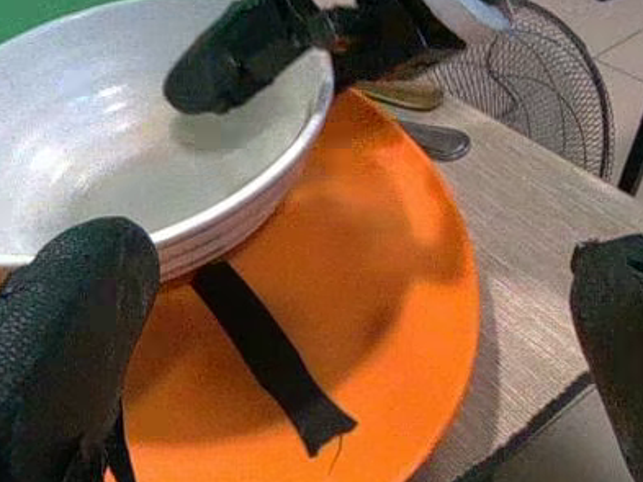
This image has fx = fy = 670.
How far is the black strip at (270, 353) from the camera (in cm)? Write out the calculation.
Physical span ~ 1.8 cm
Edges: (248, 369), (290, 340)
Span in the image = sqrt((290 - 248)**2 + (369 - 340)**2) = 51 px
Distance from the camera = focal length * physical span / span in the image = 670 * 1.8 / 51 = 23.6 cm
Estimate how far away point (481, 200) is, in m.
0.295
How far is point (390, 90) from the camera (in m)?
0.350
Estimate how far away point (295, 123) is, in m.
0.265
